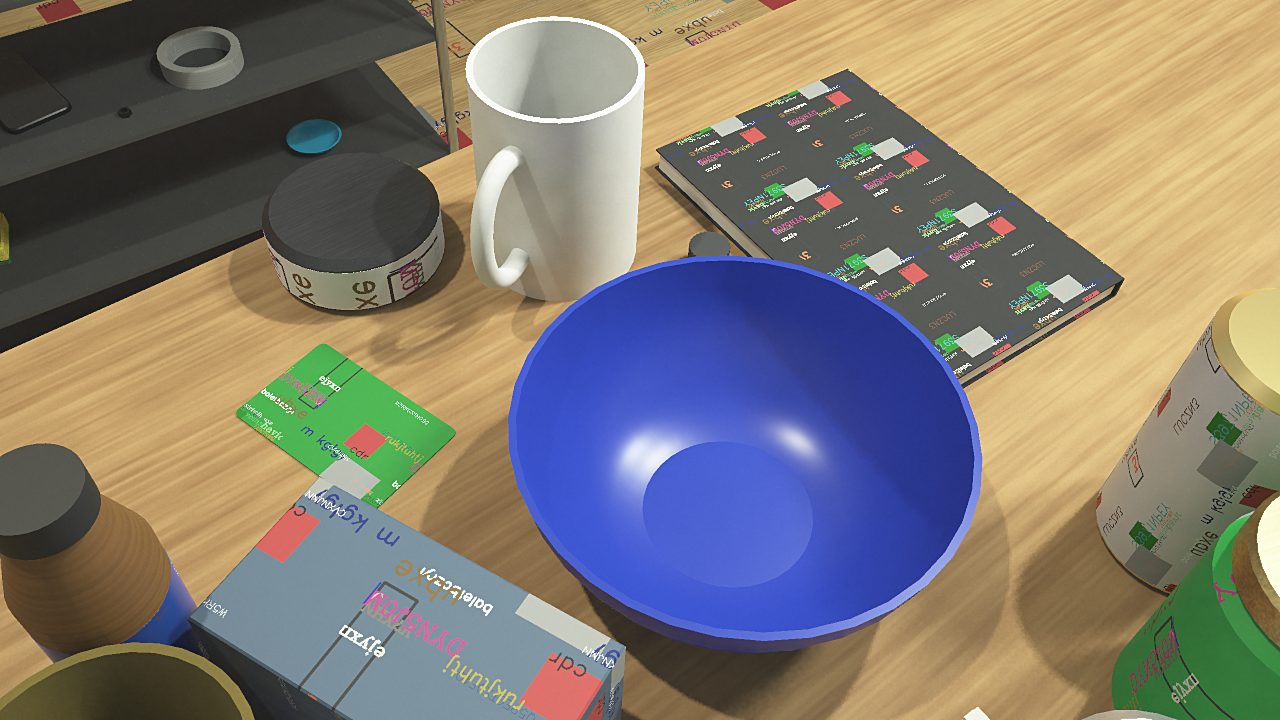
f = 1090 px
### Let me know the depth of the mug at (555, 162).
47.6 centimeters.

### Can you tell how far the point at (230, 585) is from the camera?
35.2 centimeters.

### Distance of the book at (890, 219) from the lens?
57.2 centimeters.

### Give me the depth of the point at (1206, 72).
69.3 centimeters.

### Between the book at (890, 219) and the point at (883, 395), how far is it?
14.1 centimeters.

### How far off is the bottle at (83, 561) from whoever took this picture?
30.9 centimeters.

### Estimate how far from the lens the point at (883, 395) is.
46.7 centimeters.

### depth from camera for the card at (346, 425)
48.9 centimeters.

